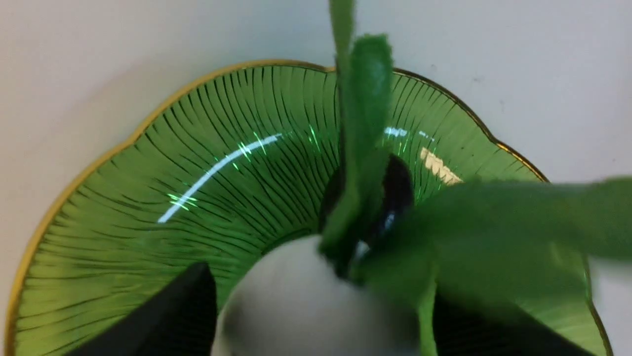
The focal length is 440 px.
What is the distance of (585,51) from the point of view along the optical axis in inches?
13.93

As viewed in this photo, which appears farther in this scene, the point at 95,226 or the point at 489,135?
the point at 489,135

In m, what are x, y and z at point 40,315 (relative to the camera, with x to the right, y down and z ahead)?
(-0.101, 0.048, 0.163)

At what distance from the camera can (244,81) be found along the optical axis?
0.219 metres

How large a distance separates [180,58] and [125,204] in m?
0.096

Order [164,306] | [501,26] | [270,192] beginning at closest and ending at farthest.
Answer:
[164,306]
[270,192]
[501,26]

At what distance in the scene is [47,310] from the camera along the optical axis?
0.165 m

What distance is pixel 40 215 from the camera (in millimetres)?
195

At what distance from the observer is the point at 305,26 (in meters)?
0.284

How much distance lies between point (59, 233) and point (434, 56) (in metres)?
0.248

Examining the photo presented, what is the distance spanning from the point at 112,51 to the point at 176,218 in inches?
3.98

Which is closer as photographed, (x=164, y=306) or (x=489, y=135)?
(x=164, y=306)

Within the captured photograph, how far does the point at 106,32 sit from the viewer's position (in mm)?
237

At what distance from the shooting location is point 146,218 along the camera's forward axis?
19.5cm

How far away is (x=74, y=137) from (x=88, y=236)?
0.058 metres

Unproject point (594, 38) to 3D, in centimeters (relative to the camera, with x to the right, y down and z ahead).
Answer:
(22.4, -11.7, 36.2)

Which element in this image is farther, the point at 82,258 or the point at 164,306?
the point at 82,258

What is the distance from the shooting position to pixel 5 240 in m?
0.186

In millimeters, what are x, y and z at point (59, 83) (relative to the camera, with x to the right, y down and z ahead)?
(-126, -49, 219)

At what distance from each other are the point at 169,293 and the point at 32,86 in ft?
0.562

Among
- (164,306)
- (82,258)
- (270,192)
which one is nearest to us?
(164,306)

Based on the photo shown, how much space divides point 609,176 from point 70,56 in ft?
1.141

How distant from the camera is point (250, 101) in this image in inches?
8.68
